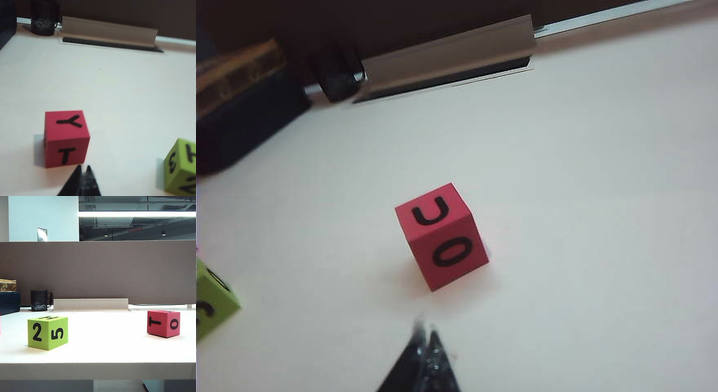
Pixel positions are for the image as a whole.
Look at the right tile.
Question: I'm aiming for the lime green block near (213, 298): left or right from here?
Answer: Left, as far as I can tell.

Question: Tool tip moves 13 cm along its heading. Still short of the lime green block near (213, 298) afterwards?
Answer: yes

